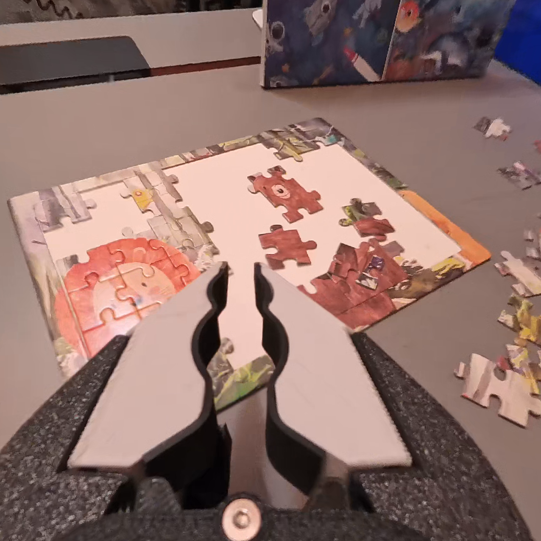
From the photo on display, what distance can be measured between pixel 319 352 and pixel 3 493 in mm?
70

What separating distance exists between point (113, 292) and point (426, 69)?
454 mm

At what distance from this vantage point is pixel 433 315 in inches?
9.18

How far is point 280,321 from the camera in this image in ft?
0.33

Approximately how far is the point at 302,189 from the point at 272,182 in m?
0.03

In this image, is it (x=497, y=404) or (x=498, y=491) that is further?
(x=497, y=404)

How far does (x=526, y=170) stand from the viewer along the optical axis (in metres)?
0.36

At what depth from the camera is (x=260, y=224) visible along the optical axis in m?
0.27

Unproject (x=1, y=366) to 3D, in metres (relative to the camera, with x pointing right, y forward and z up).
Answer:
(-0.148, 0.172, -0.053)

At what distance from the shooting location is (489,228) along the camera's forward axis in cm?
29.6

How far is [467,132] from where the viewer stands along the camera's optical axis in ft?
1.28

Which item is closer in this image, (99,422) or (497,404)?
(99,422)

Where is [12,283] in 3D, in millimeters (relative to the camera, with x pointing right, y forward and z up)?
(-164, 205, -9)

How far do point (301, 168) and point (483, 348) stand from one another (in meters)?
0.20

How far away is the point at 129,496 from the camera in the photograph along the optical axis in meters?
0.06

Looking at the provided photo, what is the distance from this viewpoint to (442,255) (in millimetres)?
269

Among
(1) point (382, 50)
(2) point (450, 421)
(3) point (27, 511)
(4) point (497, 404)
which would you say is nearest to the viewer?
(3) point (27, 511)

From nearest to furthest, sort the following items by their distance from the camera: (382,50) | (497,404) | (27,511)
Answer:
(27,511), (497,404), (382,50)

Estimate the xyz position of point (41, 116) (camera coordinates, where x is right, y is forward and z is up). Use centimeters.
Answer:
(-21.7, 32.0, 14.3)

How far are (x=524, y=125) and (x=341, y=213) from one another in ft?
0.93

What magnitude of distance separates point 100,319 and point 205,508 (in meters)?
0.12

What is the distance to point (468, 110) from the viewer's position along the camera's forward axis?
1.391 ft

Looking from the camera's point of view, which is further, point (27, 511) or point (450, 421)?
point (450, 421)
